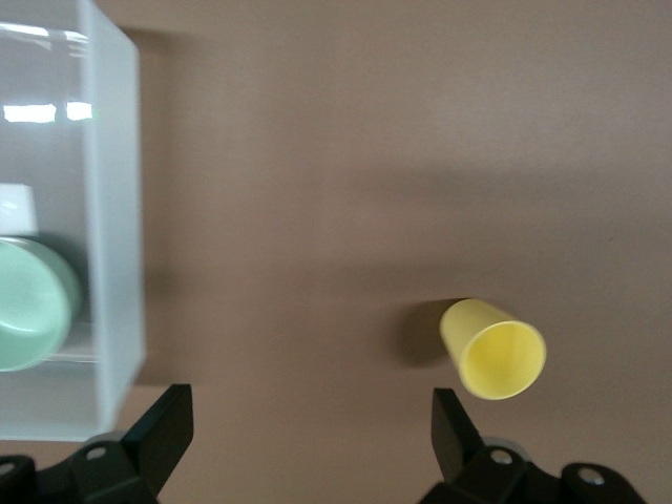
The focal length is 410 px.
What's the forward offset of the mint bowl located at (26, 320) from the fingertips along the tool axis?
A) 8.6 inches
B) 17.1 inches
A
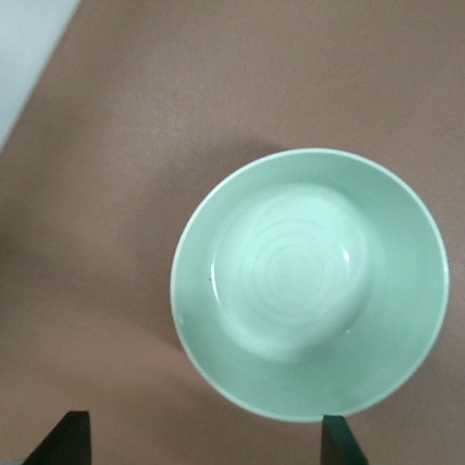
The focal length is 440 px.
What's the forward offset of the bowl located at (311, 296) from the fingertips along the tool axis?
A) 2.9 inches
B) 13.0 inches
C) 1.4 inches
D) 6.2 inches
A
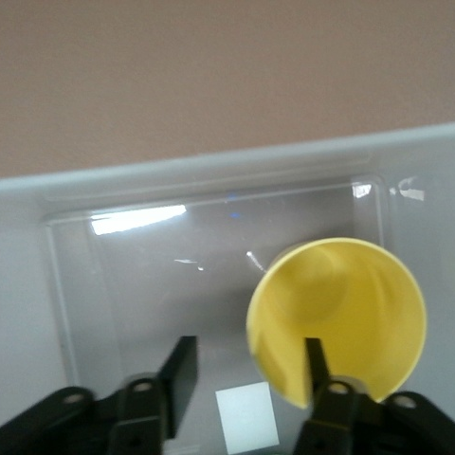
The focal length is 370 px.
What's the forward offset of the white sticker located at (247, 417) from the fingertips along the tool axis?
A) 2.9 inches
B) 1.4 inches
A
